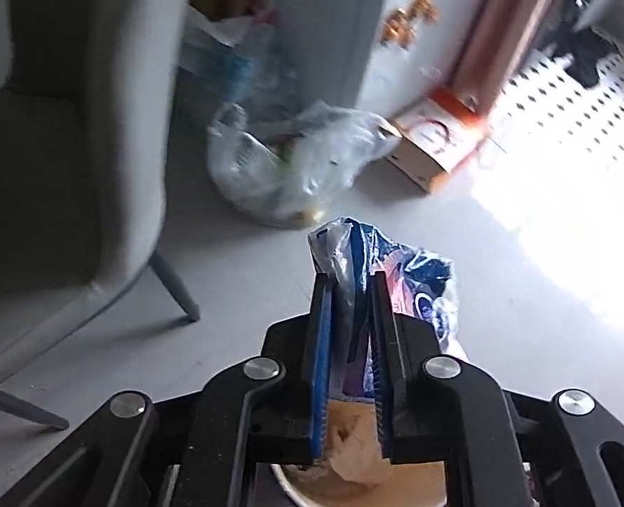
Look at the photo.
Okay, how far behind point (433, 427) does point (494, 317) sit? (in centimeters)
Approx. 89.4cm
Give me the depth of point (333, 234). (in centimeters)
Approx. 13.0cm
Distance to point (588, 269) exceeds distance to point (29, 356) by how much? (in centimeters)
Approx. 63.2cm
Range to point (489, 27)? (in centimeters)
Approx. 97.6cm
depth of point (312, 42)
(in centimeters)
Approx. 89.5cm
